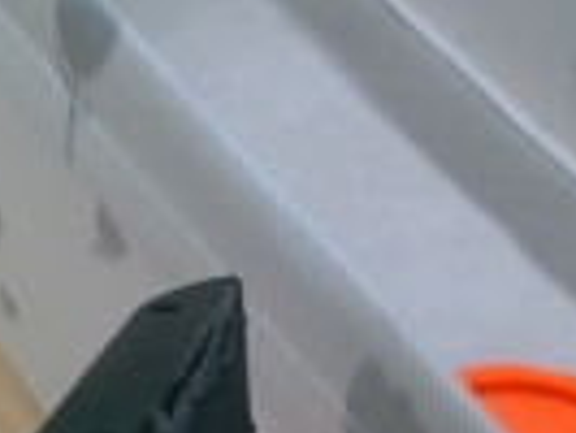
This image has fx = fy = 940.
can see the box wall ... true
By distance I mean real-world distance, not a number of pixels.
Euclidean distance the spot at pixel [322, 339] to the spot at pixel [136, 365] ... 8 cm
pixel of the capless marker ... not in the image
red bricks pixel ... no red bricks in this image
